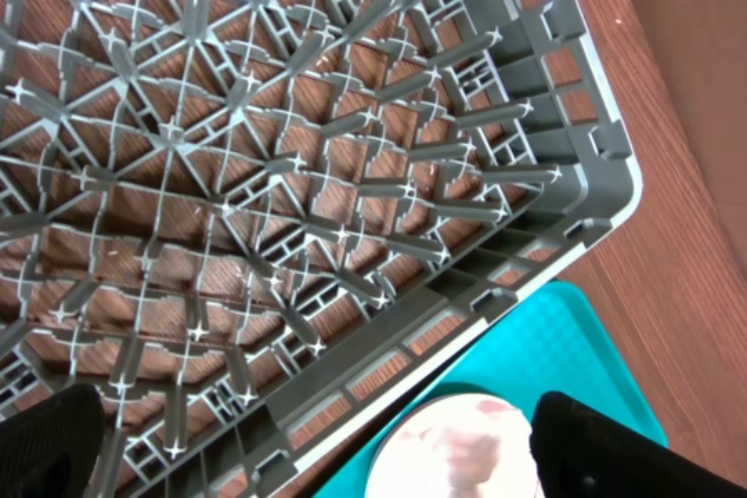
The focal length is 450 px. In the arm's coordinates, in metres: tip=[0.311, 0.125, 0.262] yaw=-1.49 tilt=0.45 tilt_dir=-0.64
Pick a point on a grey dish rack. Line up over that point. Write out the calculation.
Grey dish rack: pixel (526, 144)
Going straight down, the gripper lands at: (213, 254)
Gap right in the image: about 0.269 m
Gap up in the image: about 0.093 m
Image right, in the arm's axes = (cos(yaw), sin(yaw)) = (cos(-1.49), sin(-1.49)) = (0.081, -0.997)
Image up, in the arm's axes = (-sin(yaw), cos(yaw)) = (0.997, 0.081)
Move = gap right * image right + gap up * image up = 0.269 * (0.081, -0.997) + 0.093 * (0.997, 0.081) = (0.115, -0.261) m
Target = tip + move = (0.311, 0.125) + (0.115, -0.261) = (0.426, -0.136) m
Length of the move = sqrt(0.115^2 + (-0.261)^2) = 0.285 m
Already lined up (within 0.02 m)? 0.285 >= 0.02, so no
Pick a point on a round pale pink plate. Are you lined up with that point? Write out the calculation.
Round pale pink plate: pixel (454, 451)
Going straight down, the gripper lands at: (213, 254)
Gap right in the image: about 0.216 m
Gap up in the image: about -0.191 m
Image right, in the arm's axes = (cos(yaw), sin(yaw)) = (cos(-1.49), sin(-1.49)) = (0.081, -0.997)
Image up, in the arm's axes = (-sin(yaw), cos(yaw)) = (0.997, 0.081)
Move = gap right * image right + gap up * image up = 0.216 * (0.081, -0.997) + (-0.191) * (0.997, 0.081) = (-0.173, -0.231) m
Target = tip + move = (0.311, 0.125) + (-0.173, -0.231) = (0.138, -0.106) m
Length of the move = sqrt((-0.173)^2 + (-0.231)^2) = 0.289 m
Lined up (within 0.02 m)? 0.289 >= 0.02, so no
